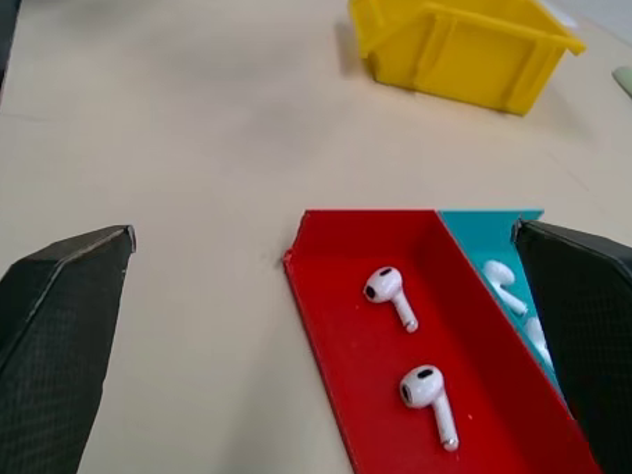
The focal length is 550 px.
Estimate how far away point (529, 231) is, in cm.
9.9
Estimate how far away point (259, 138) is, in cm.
37.2
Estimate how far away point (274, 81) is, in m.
0.442
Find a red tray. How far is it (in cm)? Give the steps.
Position in the image: (409, 346)
Endpoints: (330, 405), (521, 339)
Size in pixels = sqrt((521 - 330)^2 + (405 - 339)^2) = 202 px
True size: about 8.3 cm
Distance = focal length * true size / size in pixels = 550 * 8.3 / 202 = 22.6 cm
